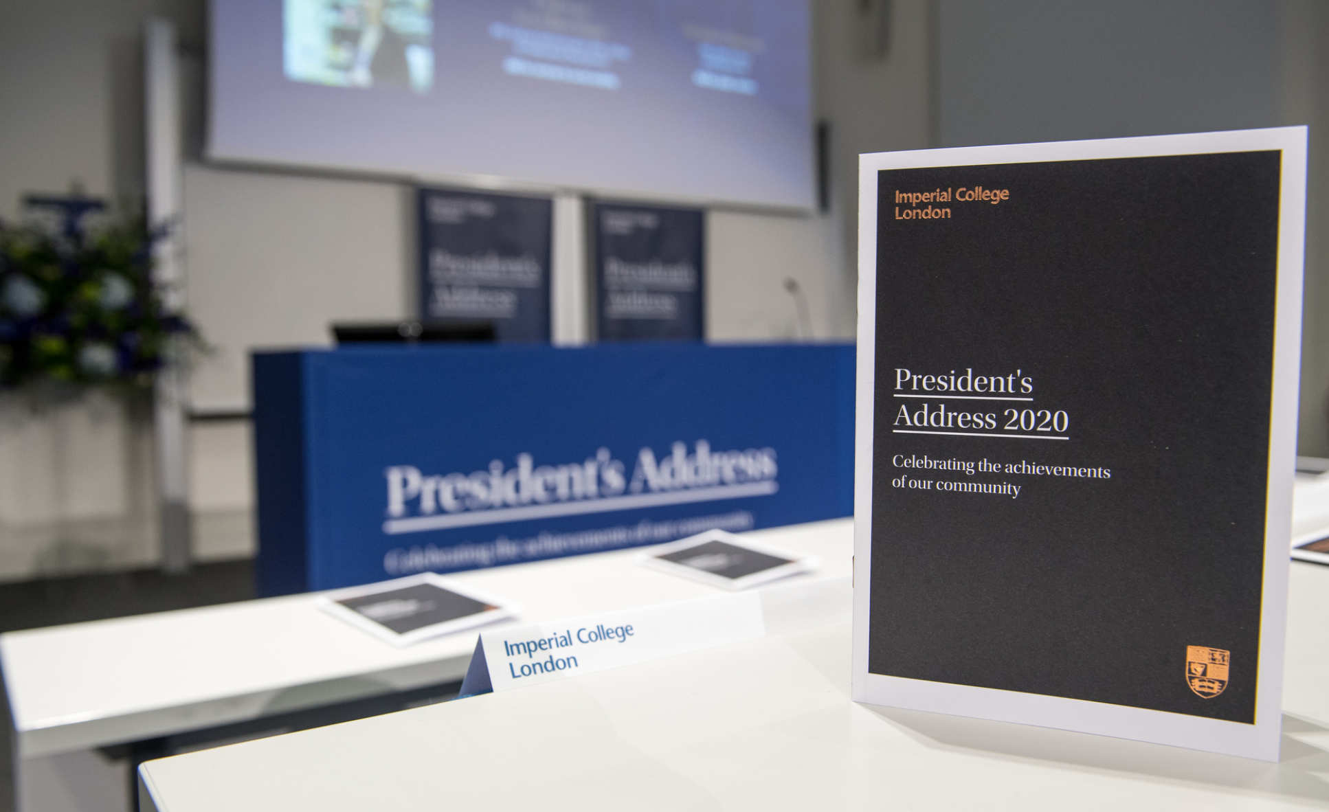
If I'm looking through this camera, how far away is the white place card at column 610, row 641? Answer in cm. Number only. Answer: 77
